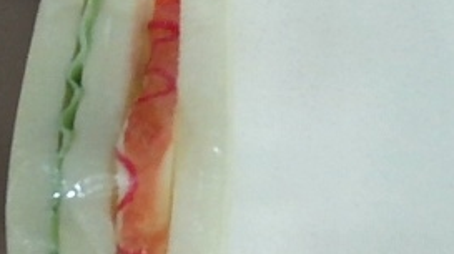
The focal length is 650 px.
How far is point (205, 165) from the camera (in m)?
0.137
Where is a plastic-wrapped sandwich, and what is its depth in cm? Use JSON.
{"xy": [118, 158], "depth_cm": 13.5}
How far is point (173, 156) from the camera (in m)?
0.136
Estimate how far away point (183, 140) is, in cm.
13.8
